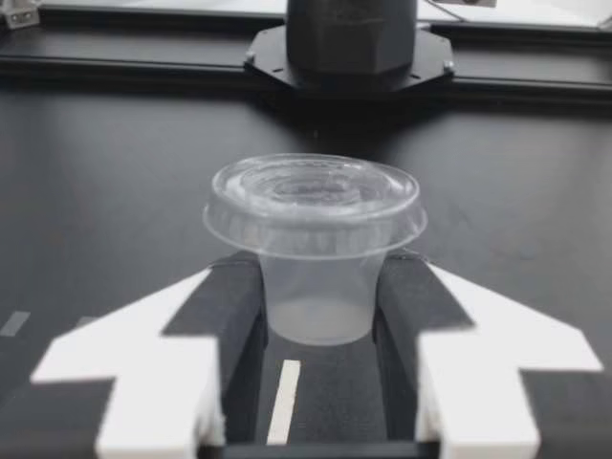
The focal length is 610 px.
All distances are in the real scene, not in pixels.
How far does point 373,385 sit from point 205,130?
11.03 inches

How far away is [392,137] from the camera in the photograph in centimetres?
47.1

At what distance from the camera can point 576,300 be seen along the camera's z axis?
1.041 ft

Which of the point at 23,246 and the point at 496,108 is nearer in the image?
the point at 23,246

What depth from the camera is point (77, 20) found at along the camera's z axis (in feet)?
2.290

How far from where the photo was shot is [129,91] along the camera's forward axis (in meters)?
0.549

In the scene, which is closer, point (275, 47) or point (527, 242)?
point (527, 242)

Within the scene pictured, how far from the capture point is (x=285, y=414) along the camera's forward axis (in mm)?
263

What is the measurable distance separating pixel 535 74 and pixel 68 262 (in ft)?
1.465

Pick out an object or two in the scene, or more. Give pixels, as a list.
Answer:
- lid (316, 204)

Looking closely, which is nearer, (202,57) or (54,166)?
(54,166)

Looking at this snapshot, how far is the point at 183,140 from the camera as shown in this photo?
18.46 inches

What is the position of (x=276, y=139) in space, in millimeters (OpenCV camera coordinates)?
(-37, -67, 470)

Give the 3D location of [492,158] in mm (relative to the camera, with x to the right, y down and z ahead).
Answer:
(122, -50, 443)

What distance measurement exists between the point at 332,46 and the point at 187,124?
5.48 inches

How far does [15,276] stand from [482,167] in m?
0.306

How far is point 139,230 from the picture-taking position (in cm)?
37.0

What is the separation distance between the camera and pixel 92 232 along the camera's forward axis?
369mm
